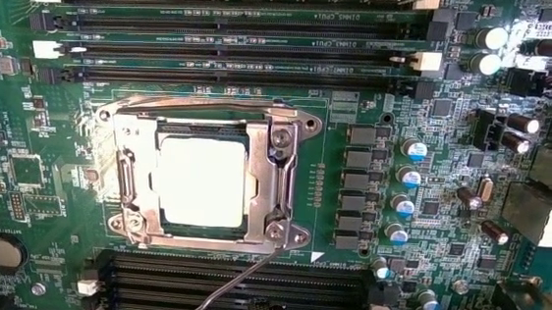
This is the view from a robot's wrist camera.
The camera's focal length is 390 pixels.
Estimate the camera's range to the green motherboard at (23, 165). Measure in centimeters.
19.3 centimeters

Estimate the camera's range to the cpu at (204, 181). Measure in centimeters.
17.7 centimeters

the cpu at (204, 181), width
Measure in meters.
0.043 meters

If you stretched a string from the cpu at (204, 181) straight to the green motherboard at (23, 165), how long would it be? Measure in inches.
3.7 inches

